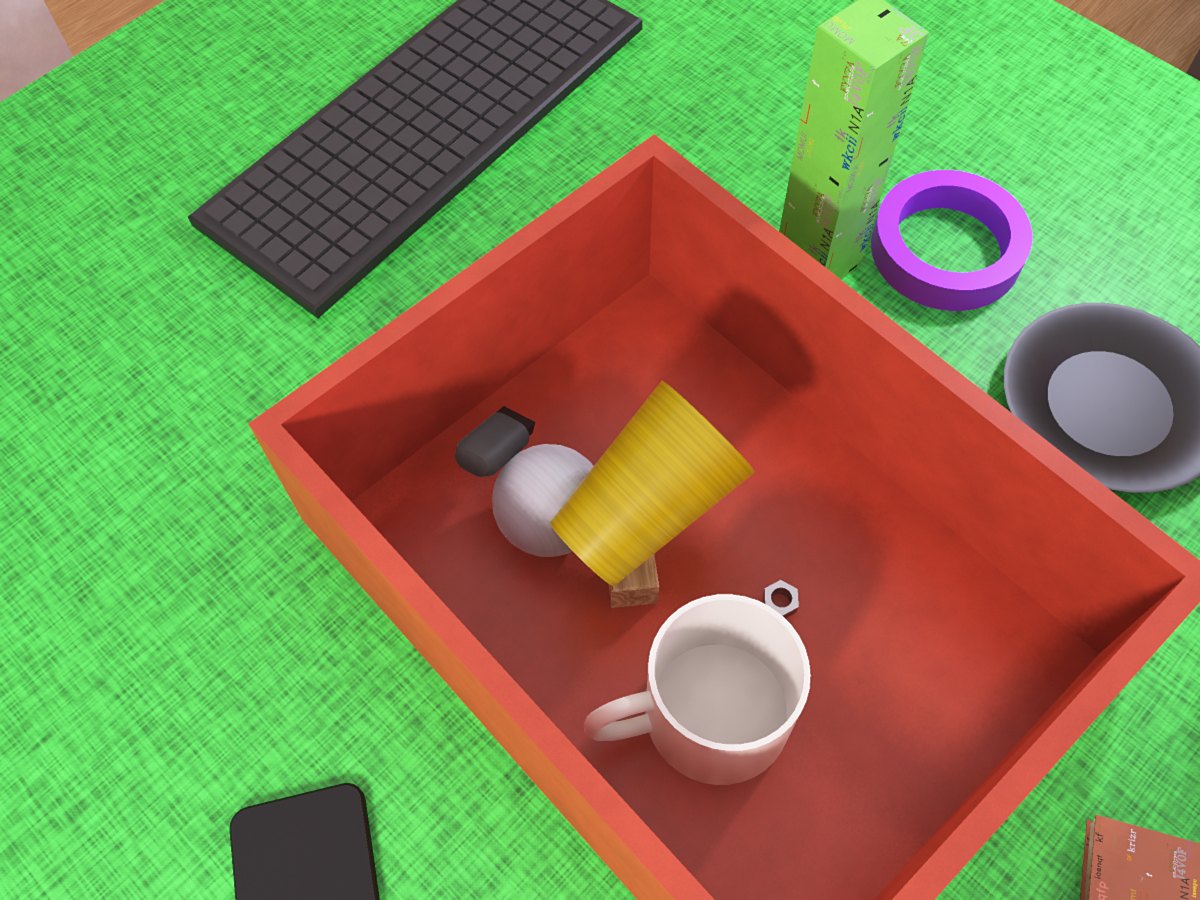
### What's the straight distance from the plate at <1111, 393> over to the keyboard at <407, 140>? No need to be exact.
52 cm

### Could you tell me how far apart the box at <850, 130> and the ball at <537, 496> really are? No need to be exact.
28 cm

### What distance is the ball at <537, 496> from the camera at? No need to be exact.
65 cm

### Is it more than 40 cm from the camera to the surface at <791, 27>?
yep

